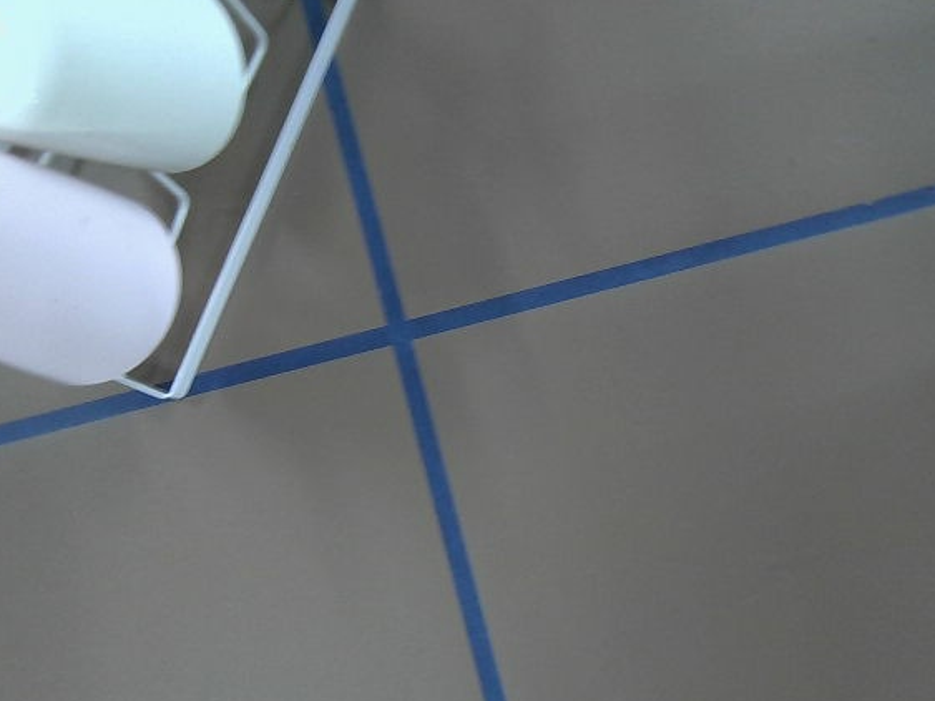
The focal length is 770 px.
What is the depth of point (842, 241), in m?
0.37
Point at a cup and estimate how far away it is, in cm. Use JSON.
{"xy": [70, 268], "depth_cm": 24.7}
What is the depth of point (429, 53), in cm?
37.8
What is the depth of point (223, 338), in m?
0.38
